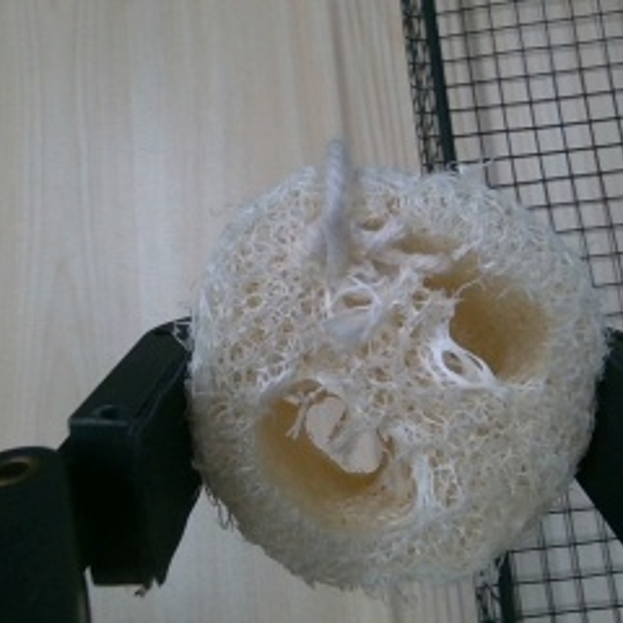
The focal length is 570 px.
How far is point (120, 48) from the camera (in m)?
0.284
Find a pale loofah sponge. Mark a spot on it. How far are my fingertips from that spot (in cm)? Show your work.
Where the fingertips would meet: at (373, 344), depth ~ 11.2 cm
Pale loofah sponge: at (401, 346), depth ~ 6.6 cm
Forward = object depth - fingertip depth = 6.6 - 11.2 = -4.6 cm
Right of the fingertips ~ 0.0 cm
Down from the fingertips ~ -0.2 cm
Distance = sqrt(forward**2 + right**2 + down**2) = sqrt((-4.6)**2 + 0.0**2 + (-0.2)**2) = 4.6 cm
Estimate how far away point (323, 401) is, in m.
0.070
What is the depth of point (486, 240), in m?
0.064
